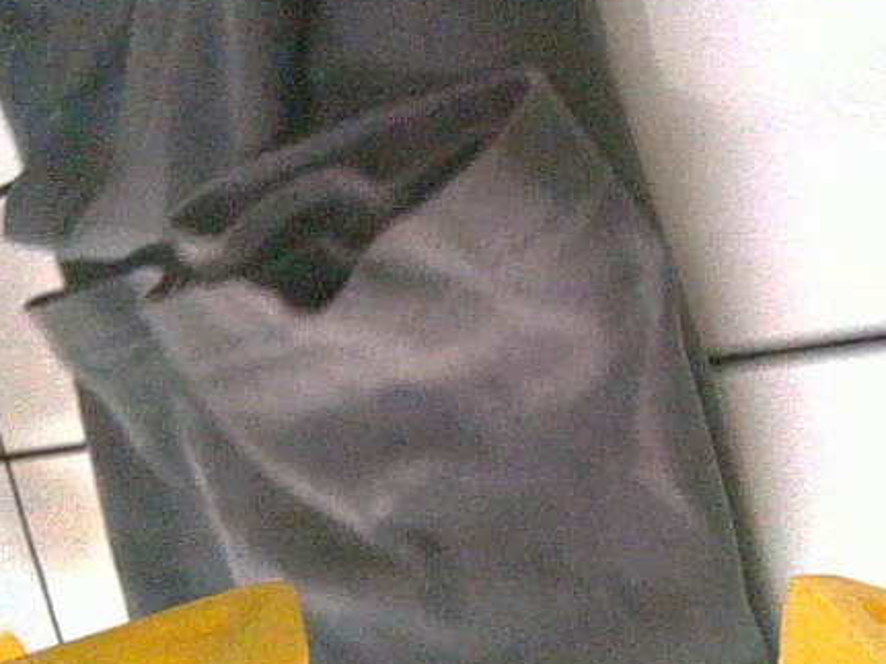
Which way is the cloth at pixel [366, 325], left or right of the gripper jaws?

left

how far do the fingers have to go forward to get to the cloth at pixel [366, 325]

7.8 cm

